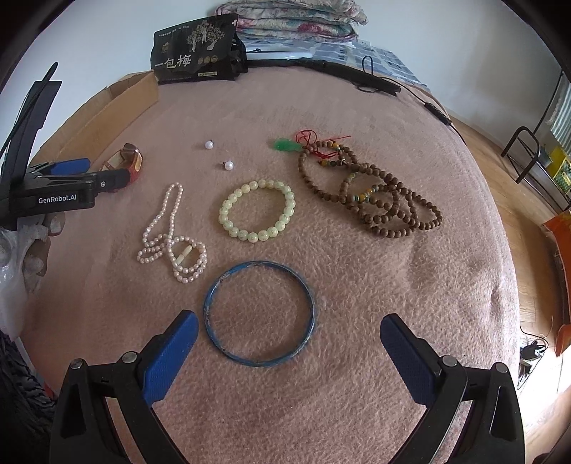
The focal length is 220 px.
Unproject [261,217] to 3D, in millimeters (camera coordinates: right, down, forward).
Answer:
(-19, -23, 169)

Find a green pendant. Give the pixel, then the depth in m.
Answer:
[283,144], 0.209 m

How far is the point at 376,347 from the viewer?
0.406ft

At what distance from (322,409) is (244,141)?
0.246 metres

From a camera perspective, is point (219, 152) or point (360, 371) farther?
point (219, 152)

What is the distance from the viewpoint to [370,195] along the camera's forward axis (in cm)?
18.1

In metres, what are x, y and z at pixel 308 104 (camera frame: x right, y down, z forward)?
(0.031, -0.205, 0.265)

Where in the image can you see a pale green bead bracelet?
(257, 211)

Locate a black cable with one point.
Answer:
(372, 66)

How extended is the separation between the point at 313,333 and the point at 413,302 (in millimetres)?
77

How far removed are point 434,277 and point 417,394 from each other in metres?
0.113

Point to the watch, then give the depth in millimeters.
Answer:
[125,162], 199 millimeters

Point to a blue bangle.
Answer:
(259,313)

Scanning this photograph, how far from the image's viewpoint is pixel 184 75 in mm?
327

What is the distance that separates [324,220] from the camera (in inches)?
6.63

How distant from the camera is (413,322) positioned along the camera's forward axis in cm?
13.1

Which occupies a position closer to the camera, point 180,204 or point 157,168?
point 180,204

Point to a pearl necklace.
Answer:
(171,239)

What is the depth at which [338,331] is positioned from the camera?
5.11 inches

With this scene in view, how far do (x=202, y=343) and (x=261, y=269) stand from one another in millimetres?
64

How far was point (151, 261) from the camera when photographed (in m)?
0.146

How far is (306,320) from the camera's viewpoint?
0.133m

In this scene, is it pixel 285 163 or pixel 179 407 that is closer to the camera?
pixel 179 407
